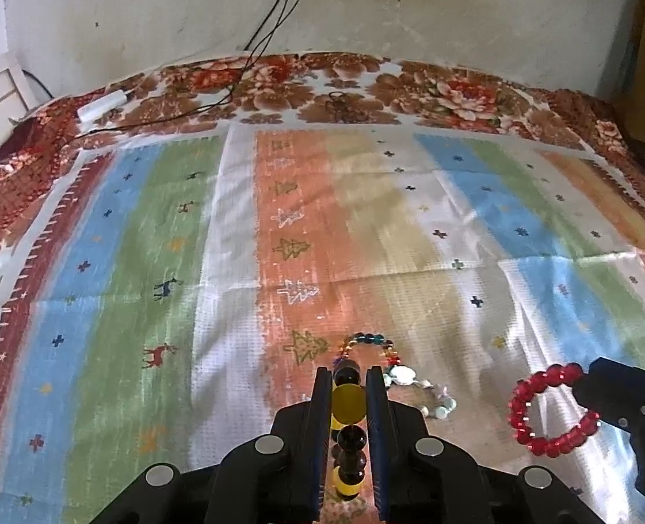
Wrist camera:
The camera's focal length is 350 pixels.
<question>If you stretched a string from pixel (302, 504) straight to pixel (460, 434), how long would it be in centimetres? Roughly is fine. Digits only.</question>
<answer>25</answer>
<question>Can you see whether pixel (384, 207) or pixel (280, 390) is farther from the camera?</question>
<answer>pixel (384, 207)</answer>
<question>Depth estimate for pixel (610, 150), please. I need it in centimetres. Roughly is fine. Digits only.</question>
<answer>80</answer>
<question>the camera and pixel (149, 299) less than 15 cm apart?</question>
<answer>nope</answer>
